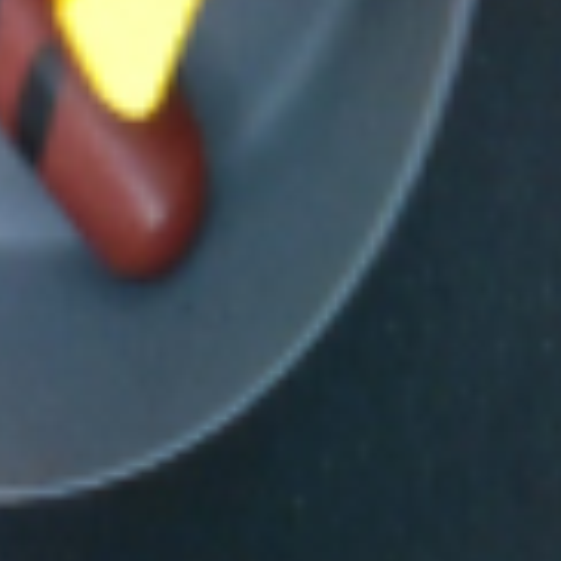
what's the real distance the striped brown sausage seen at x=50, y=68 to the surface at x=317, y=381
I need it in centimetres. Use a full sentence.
The straight-line distance between the striped brown sausage seen at x=50, y=68 and the surface at x=317, y=381 is 6.0 cm.

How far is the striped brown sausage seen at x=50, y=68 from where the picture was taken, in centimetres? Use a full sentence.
The striped brown sausage seen at x=50, y=68 has a depth from the camera of 15.3 cm.

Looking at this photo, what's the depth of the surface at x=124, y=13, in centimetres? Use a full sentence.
The distance between the lens and the surface at x=124, y=13 is 15.1 cm.

